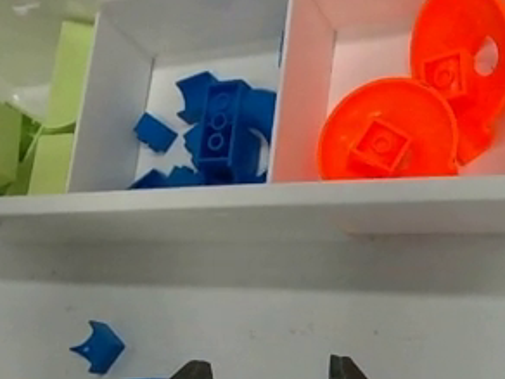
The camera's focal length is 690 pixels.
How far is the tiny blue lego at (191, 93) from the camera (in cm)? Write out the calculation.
Physical size ≈ 1.9 cm
Edges: (181, 117), (201, 73)
Size in the image = √((201 - 181)² + (117 - 73)²) = 48 px
Distance = focal length × physical size / size in the image = 690 × 1.9 / 48 = 27.3 cm
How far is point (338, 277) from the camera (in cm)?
24.7
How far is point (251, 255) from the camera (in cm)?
26.4
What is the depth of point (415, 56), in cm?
23.4
